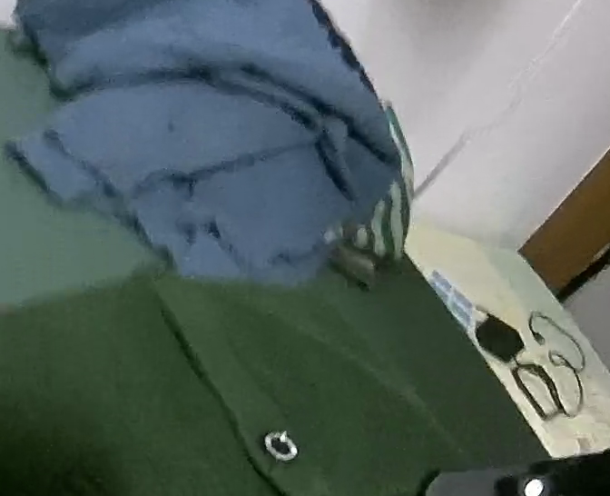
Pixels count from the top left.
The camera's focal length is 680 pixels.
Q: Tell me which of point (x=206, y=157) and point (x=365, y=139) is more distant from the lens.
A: Point (x=365, y=139)
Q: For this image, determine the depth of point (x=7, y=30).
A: 51.0 centimeters
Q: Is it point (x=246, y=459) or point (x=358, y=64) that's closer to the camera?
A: Point (x=246, y=459)
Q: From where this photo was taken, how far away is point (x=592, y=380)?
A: 118.3 centimeters
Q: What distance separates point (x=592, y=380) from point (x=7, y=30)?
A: 110.9 centimeters
